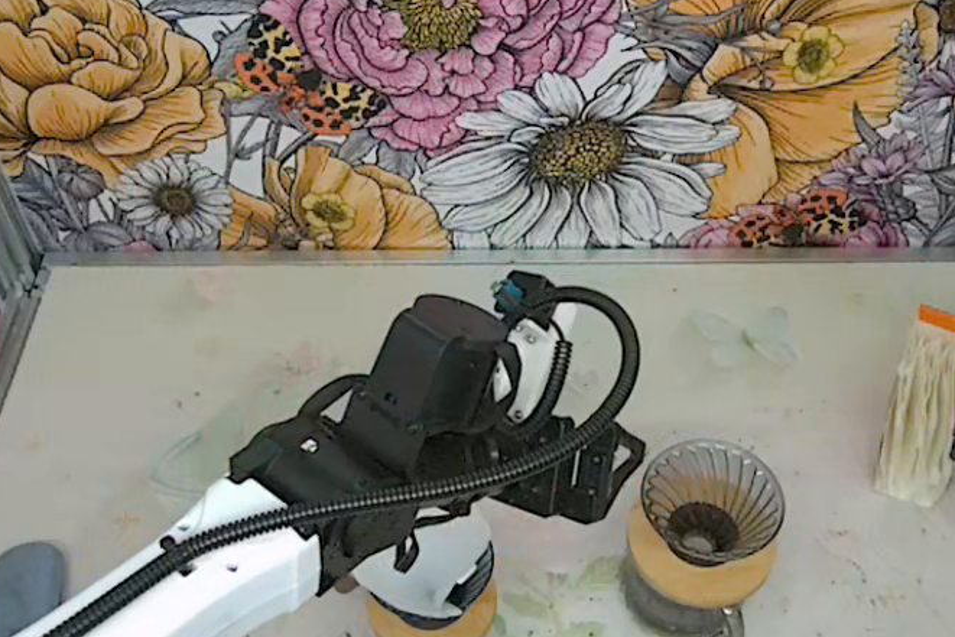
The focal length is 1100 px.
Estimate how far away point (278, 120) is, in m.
1.14
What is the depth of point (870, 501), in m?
1.04
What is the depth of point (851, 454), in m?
1.15
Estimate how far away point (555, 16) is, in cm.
105.0
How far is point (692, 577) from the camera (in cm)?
86.9
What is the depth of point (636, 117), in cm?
113.5
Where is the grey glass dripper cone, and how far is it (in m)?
(721, 504), 0.897 m
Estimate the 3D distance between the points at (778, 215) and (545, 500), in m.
0.68
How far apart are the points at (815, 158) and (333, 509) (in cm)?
81.9
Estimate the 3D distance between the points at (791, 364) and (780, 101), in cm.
27.3
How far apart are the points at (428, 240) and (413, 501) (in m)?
0.77
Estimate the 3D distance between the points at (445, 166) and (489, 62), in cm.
14.1
